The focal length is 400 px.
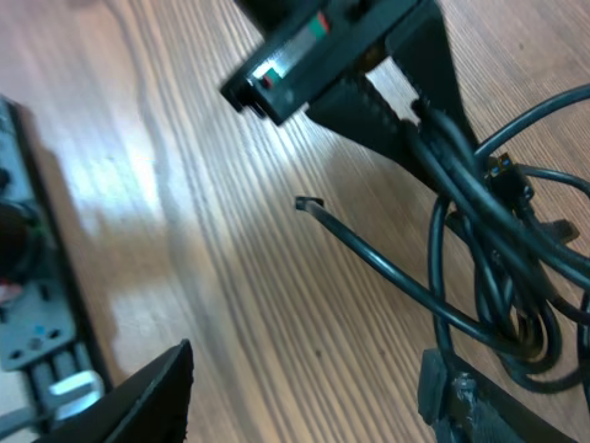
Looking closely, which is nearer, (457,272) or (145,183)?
(457,272)

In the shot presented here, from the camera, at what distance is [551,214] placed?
0.290m

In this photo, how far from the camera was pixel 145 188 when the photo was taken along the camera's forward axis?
35.5cm

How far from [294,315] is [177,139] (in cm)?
18.6

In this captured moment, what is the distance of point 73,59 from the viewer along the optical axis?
39.8 centimetres

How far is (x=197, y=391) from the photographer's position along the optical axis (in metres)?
0.312

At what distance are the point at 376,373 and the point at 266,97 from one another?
223 millimetres

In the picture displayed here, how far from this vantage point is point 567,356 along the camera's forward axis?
10.60 inches

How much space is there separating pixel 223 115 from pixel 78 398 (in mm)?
252

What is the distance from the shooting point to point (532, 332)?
0.484 feet

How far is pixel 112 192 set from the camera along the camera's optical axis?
0.360 metres

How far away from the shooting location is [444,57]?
141 mm

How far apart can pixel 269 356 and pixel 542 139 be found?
0.271 m

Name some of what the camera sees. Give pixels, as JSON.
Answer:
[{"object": "cables", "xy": [513, 246]}]

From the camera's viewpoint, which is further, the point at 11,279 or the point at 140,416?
the point at 11,279

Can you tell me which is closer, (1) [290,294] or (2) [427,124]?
(2) [427,124]

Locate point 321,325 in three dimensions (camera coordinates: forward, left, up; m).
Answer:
(0.305, -0.020, -0.079)

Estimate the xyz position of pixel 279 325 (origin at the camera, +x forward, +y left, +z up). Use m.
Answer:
(0.310, 0.012, -0.081)
